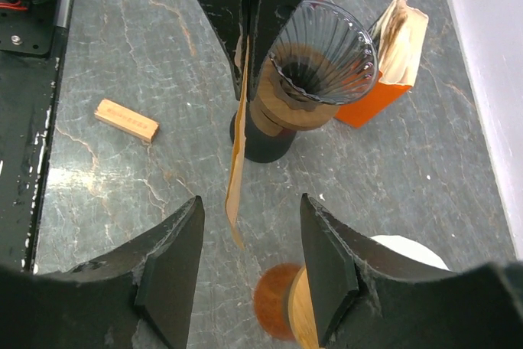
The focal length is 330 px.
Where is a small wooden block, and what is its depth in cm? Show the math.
Location: (114, 115)
Edge pixels: (98, 107), (154, 133)
Size in pixels = √((154 - 98)² + (133 - 107)²) = 62 px
True size ≈ 7.5 cm
Depth = focal length · true size / size in pixels = 330 · 7.5 / 62 = 39.9 cm
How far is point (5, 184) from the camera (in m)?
0.36
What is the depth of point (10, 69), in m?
0.40
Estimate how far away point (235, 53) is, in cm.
16.0
